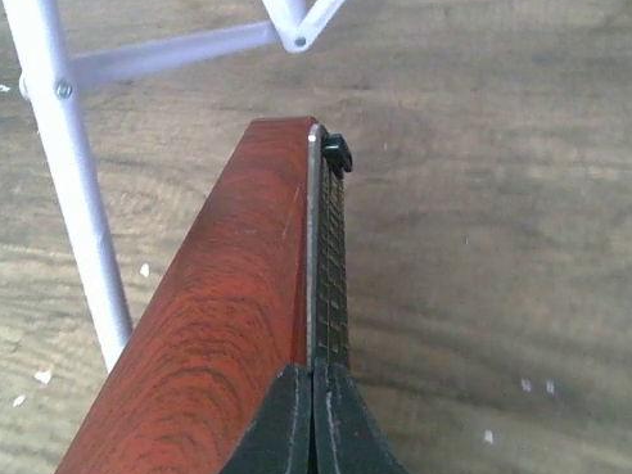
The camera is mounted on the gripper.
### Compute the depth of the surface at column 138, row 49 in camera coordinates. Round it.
18cm

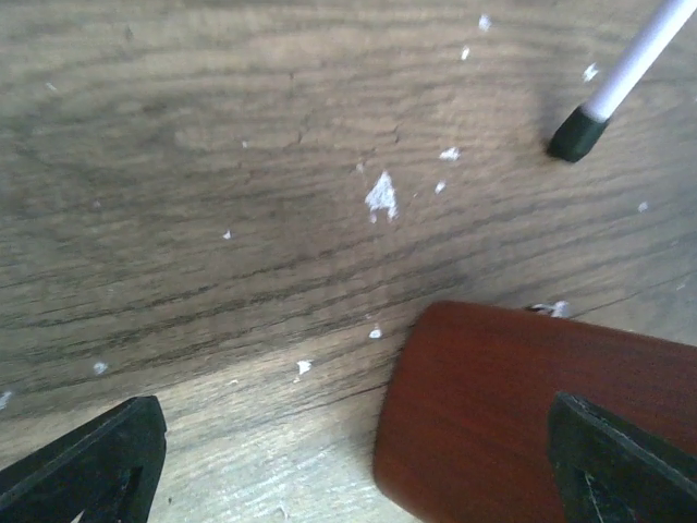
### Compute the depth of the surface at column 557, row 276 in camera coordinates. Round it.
22cm

